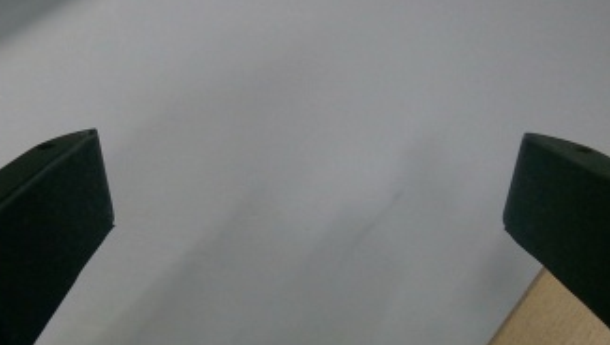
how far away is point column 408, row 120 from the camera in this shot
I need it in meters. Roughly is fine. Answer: 0.15
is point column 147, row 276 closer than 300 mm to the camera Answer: yep
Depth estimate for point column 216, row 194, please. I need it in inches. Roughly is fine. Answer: 5
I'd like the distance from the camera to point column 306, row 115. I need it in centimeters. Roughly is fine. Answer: 15
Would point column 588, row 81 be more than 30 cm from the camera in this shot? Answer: nope
